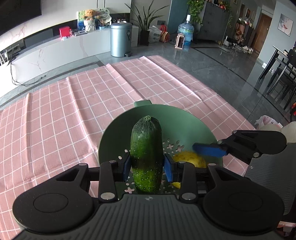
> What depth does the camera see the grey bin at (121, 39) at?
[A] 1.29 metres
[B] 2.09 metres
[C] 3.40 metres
A
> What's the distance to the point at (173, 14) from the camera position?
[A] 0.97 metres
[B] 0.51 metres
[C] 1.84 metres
C
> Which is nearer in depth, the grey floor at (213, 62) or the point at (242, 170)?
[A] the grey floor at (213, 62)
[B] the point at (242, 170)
B
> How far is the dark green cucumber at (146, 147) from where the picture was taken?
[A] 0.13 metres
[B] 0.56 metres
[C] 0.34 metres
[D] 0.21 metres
A
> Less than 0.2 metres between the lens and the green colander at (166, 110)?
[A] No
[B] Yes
A
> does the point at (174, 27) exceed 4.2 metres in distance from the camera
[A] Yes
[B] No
B
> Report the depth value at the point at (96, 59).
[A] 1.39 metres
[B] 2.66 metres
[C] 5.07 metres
A
